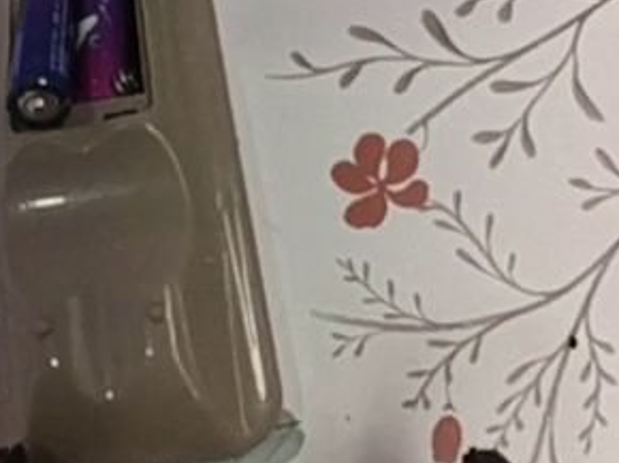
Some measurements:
The depth at the point at column 94, row 248 is 10.5 centimeters.
The camera is separated from the point at column 575, row 56 by 14.6 centimeters.
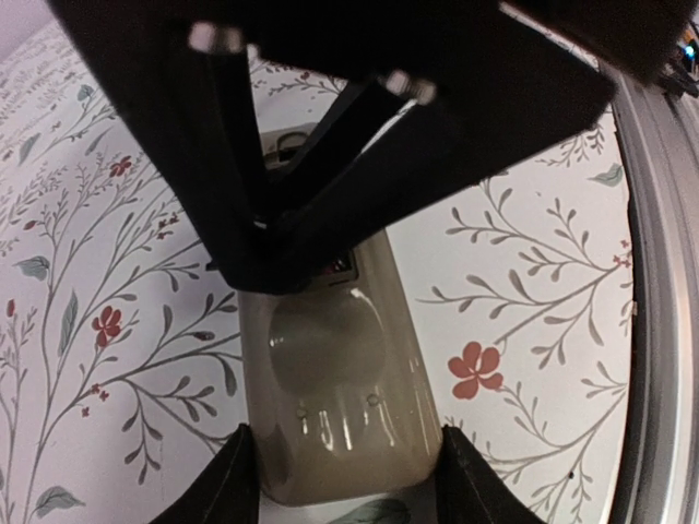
The depth at the point at column 474, row 393 is 10.4 centimeters.
The camera is separated from the point at column 294, row 297 by 9.7 centimeters.
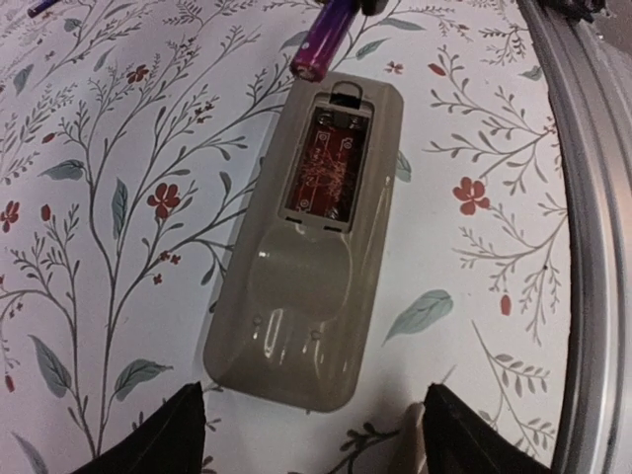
The depth at the point at column 173, row 87 is 15.4 centimeters.
The camera is separated from the point at column 71, row 159 by 13.8 centimeters.
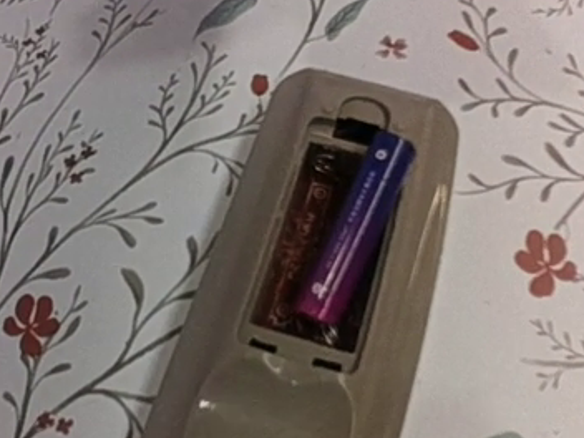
The depth at the point at column 382, row 384 is 10.3 centimeters.
The camera is separated from the point at column 536, row 314 by 13.2 centimeters.
